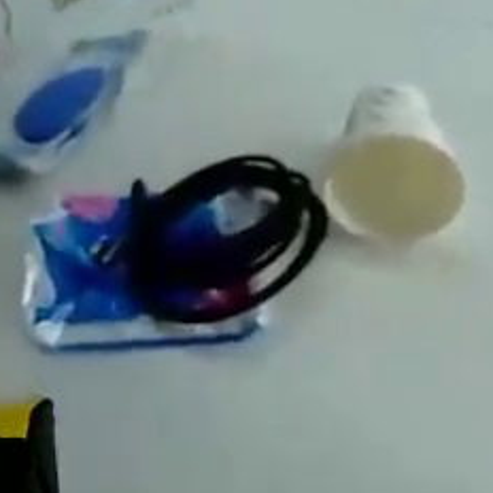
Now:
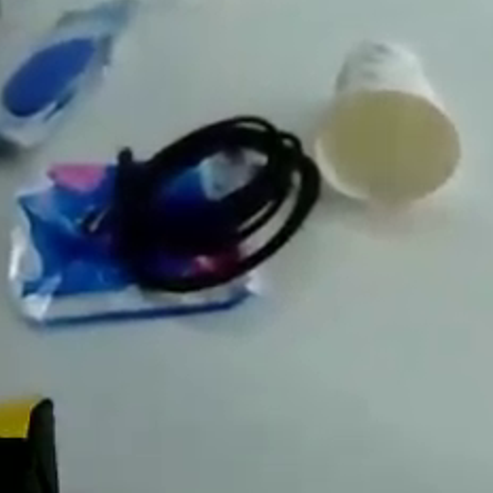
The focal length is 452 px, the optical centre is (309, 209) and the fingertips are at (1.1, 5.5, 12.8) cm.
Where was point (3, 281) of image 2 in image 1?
[15, 306]
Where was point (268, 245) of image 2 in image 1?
[278, 280]
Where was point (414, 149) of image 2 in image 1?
[420, 190]
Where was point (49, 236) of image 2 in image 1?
[63, 265]
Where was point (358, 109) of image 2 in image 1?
[366, 152]
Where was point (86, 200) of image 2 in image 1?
[99, 230]
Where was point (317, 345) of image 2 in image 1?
[324, 376]
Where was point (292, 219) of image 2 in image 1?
[301, 256]
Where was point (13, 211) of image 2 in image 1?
[27, 238]
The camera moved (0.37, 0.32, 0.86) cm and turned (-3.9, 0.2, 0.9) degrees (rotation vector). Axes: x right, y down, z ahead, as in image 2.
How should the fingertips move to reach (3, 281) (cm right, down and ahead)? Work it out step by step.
Match in image 1: (15, 306)
Lens distortion: too large to triangulate
Estimated depth ~ 21.8 cm
Right of the camera ~ -18.0 cm
Down from the camera ~ 4.2 cm
Offset = (right, down, depth) - fingertips = (-18.0, 4.2, 21.8) - (1.1, 5.5, 12.8) = (-19.1, -1.3, 9.0) cm
If I closed now, would that point be between the fingertips? no
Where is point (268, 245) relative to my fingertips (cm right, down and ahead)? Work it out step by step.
Match in image 1: (278, 280)
Lens distortion: too large to triangulate
Estimated depth ~ 19.9 cm
Right of the camera = (x - centre x) * depth / focal length = (268 - 309) * 19.9 / 452 = -1.8 cm
Down from the camera = (y - centre y) * depth / focal length = (245 - 209) * 19.9 / 452 = 1.6 cm
Offset = (right, down, depth) - fingertips = (-1.8, 1.6, 19.9) - (1.1, 5.5, 12.8) = (-2.9, -3.9, 7.1) cm
If I closed now, would that point be between the fingertips? no
